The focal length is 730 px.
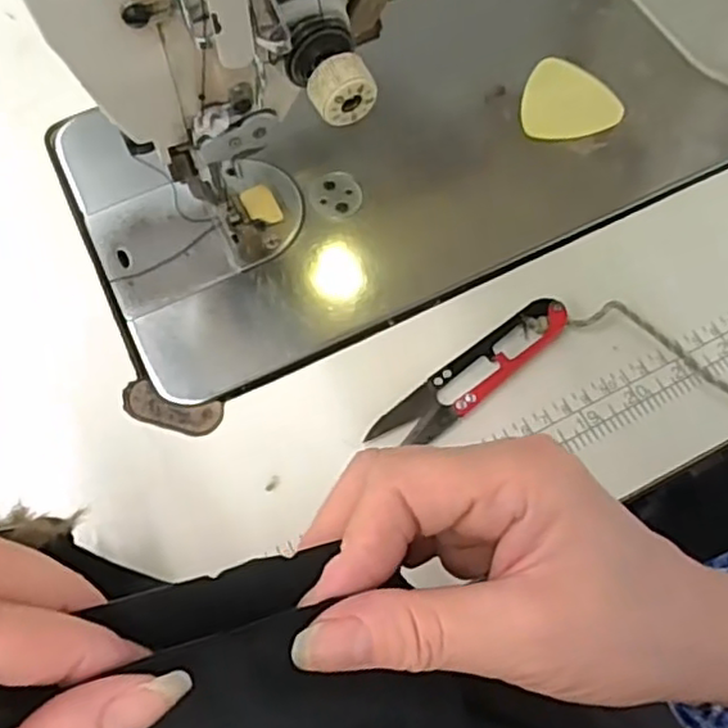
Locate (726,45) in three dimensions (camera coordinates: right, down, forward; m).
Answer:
(0.192, -0.169, 0.379)

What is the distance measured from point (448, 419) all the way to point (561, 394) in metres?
0.052

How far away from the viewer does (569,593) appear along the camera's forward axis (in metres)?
0.195

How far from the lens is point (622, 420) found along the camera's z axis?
313mm

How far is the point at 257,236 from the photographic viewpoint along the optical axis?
34.8 cm

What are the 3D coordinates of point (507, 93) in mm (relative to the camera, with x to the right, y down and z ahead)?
(77, -146, 386)

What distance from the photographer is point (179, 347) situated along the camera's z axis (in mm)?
406

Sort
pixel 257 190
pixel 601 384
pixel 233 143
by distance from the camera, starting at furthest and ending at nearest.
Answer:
pixel 257 190
pixel 601 384
pixel 233 143

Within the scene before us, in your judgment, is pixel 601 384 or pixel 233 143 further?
pixel 601 384

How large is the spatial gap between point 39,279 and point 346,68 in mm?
322

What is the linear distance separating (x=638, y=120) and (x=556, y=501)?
26.6 cm

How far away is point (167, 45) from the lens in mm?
215

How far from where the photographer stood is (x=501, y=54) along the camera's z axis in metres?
0.398

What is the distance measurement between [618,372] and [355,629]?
18.7 cm

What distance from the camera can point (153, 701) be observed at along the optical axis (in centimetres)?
17.4

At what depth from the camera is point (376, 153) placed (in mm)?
376

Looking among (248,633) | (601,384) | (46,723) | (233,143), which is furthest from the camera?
(601,384)

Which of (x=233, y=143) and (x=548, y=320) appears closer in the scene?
(x=233, y=143)

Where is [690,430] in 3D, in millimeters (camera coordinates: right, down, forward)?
(168, 34, 374)

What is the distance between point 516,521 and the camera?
0.653 feet

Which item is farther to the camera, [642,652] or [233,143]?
[233,143]

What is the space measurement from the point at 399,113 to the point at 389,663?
0.936 feet

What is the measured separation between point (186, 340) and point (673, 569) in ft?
0.920
